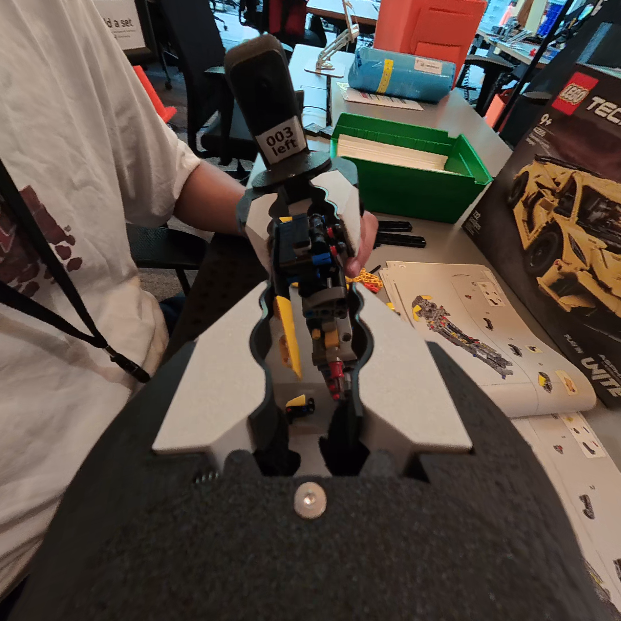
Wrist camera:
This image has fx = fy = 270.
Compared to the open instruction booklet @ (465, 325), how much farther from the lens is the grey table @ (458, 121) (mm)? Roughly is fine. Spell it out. Five hundred seventy-three millimetres
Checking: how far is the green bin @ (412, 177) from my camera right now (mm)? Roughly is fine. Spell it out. Four hundred ninety-one millimetres
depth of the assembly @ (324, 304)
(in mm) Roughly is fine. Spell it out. One hundred thirty-eight millimetres
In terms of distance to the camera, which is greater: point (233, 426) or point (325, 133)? Point (325, 133)
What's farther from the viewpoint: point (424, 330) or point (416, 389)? Point (424, 330)
